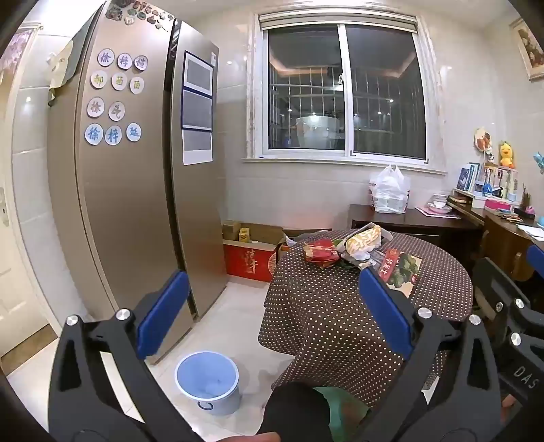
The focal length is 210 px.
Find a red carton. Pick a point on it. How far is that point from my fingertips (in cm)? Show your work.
Where the fingertips would meet: pixel (273, 265), depth: about 13.1 cm
Red carton: pixel (246, 260), depth: about 161.4 cm
Ahead = object depth - fingertip depth = 161.4 - 13.1 = 148.3 cm
Right of the fingertips: about -21.2 cm
Down from the fingertips: about 35.6 cm
Distance = sqrt(ahead^2 + right^2 + down^2) = sqrt(148.3^2 + (-21.2)^2 + 35.6^2) = 154.0 cm
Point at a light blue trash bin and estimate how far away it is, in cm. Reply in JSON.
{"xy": [206, 376], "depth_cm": 68.8}
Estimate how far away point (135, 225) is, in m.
0.72
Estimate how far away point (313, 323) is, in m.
0.35
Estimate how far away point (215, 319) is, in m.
1.18
